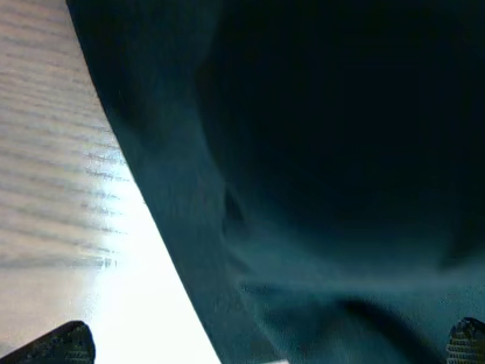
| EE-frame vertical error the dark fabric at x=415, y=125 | Up: 3.8 centimeters |
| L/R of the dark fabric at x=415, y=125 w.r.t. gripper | Right |
